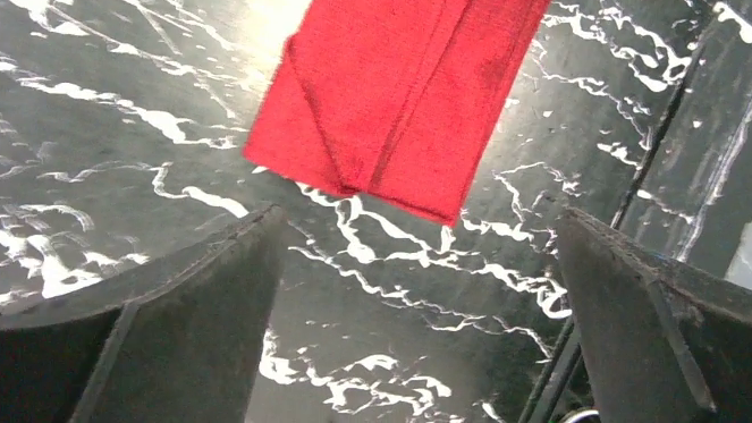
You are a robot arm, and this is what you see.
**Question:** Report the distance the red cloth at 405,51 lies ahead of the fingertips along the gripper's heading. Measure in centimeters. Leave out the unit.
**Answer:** 19.8

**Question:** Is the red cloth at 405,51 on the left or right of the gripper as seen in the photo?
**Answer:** left

